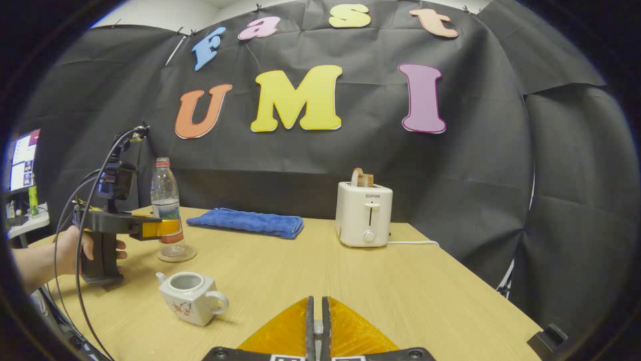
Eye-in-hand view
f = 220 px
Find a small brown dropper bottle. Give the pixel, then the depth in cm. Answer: There isn't a small brown dropper bottle in this view.
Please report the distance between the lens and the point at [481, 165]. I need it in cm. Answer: 64.9 centimetres
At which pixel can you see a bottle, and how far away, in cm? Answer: [165, 199], 35.9 centimetres
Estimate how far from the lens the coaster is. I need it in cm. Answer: 37.5 centimetres
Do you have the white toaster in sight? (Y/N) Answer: Y
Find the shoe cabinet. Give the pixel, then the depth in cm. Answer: The camera can't see the shoe cabinet from here.
